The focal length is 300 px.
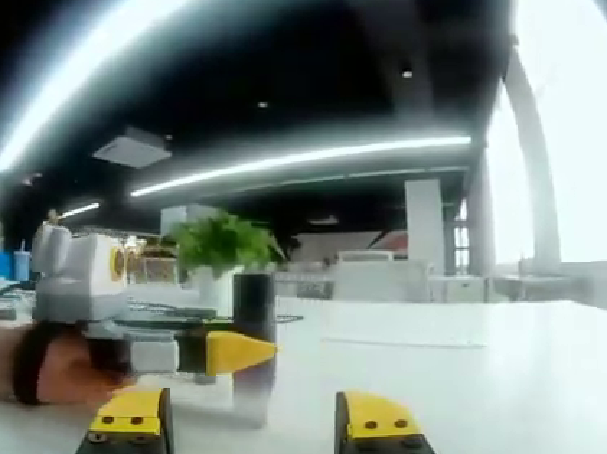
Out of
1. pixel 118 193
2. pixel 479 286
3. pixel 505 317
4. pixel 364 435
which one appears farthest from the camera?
pixel 118 193

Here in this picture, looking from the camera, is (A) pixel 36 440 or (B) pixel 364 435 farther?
(A) pixel 36 440

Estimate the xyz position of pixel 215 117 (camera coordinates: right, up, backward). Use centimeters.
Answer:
(-97.3, 127.2, -324.8)

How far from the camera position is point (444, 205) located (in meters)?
4.841

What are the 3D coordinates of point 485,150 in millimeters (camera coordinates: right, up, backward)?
(2482, 1057, -3536)

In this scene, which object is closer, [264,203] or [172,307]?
[172,307]

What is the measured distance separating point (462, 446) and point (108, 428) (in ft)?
0.714

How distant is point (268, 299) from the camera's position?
0.728 ft

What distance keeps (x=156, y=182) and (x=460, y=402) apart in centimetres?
494.5

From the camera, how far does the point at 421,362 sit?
0.368 metres

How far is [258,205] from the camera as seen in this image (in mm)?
5026

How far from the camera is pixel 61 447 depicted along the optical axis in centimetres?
10.9

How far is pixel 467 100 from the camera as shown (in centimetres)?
287.7

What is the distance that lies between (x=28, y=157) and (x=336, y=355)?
16.533 ft

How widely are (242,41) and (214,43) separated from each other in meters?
0.245

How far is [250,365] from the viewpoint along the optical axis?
19.0cm

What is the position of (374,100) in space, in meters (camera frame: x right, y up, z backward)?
(0.789, 1.370, -3.060)

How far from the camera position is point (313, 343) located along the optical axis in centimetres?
49.4

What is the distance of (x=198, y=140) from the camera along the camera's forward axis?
368.6 cm

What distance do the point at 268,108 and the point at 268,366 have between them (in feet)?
10.860

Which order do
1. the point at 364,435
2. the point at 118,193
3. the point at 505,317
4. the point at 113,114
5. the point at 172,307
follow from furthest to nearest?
the point at 118,193
the point at 113,114
the point at 172,307
the point at 505,317
the point at 364,435

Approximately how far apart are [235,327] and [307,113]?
3.365m

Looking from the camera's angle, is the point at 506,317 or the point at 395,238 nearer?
the point at 506,317
